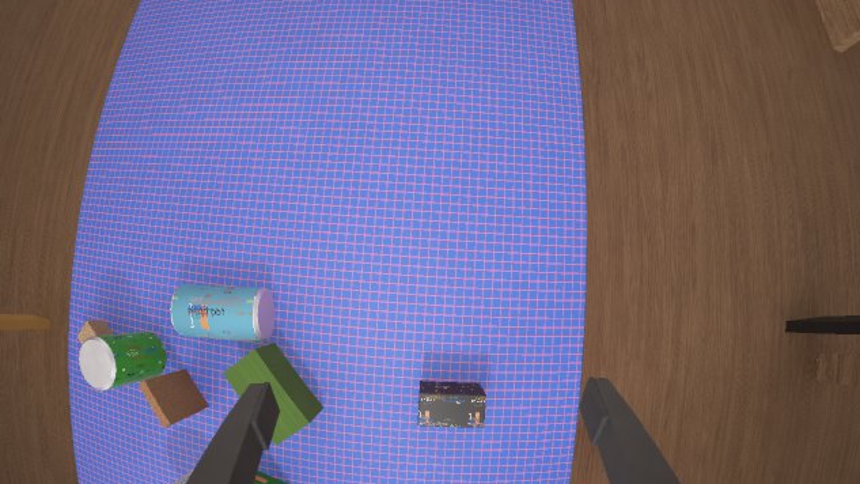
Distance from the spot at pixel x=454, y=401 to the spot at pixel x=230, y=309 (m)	0.271
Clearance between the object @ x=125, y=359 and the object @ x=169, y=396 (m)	0.024
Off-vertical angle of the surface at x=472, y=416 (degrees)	90
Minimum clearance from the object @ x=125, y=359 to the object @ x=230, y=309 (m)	0.057
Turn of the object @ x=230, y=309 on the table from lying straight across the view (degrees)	2
